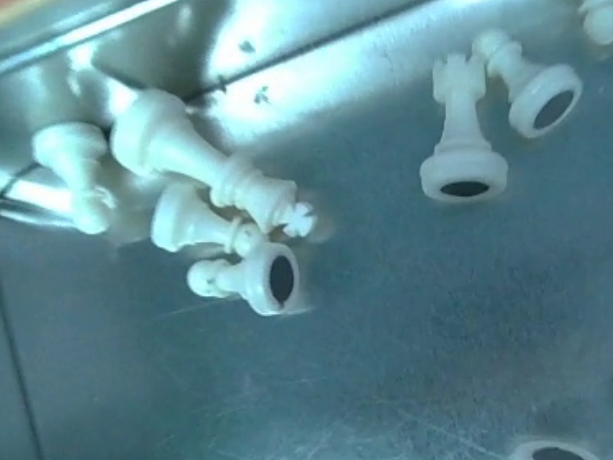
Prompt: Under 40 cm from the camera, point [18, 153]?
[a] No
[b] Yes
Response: [b]

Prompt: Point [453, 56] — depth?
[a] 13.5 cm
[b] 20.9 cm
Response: [a]

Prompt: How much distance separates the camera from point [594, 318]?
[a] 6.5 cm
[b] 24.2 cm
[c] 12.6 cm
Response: [c]

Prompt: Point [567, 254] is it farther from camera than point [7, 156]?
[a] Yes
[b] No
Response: [b]

